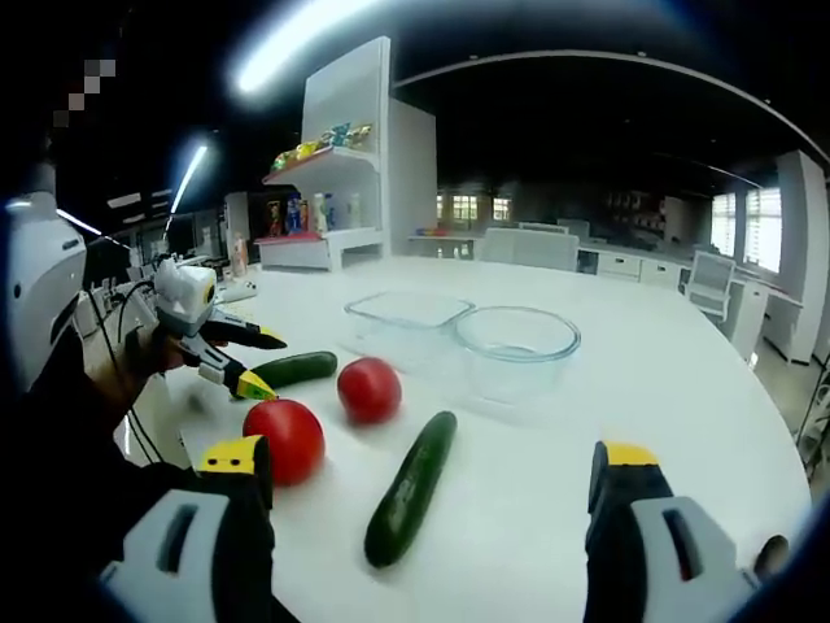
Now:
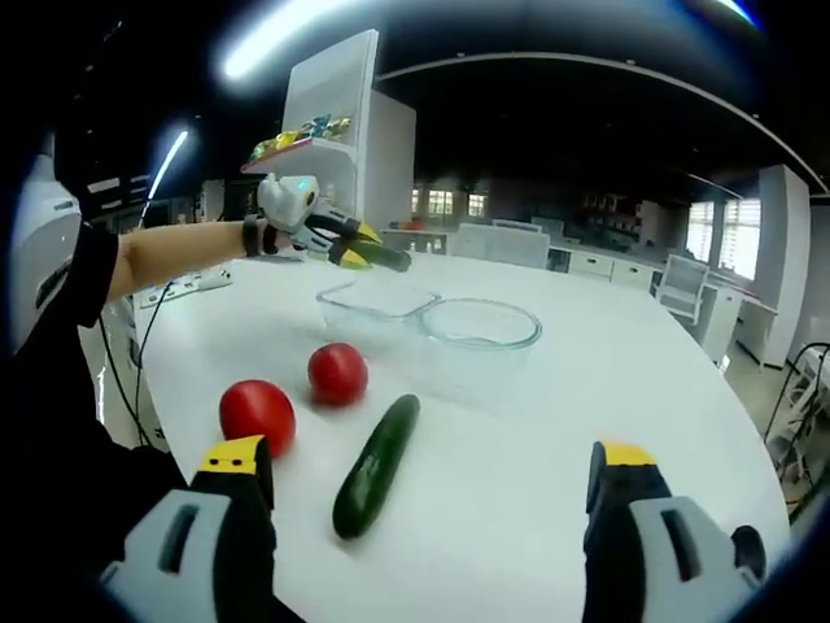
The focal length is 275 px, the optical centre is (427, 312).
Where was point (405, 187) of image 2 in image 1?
[429, 193]
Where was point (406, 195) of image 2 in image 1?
[431, 201]
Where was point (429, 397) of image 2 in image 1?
[467, 412]
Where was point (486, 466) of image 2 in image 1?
[527, 486]
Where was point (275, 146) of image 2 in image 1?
[296, 156]
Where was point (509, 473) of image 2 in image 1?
[550, 492]
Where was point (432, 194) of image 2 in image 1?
[456, 199]
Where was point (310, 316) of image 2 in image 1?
[340, 328]
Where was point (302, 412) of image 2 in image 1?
[332, 431]
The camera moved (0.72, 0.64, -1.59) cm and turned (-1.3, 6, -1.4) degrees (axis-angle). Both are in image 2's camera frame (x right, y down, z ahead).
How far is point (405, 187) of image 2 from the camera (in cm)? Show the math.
In image 1: (429, 193)
Lens distortion: too large to triangulate
Depth by eye: about 349.6 cm
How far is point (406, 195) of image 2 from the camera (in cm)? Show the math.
In image 1: (431, 201)
Lens distortion: too large to triangulate
Depth by eye: about 357.5 cm
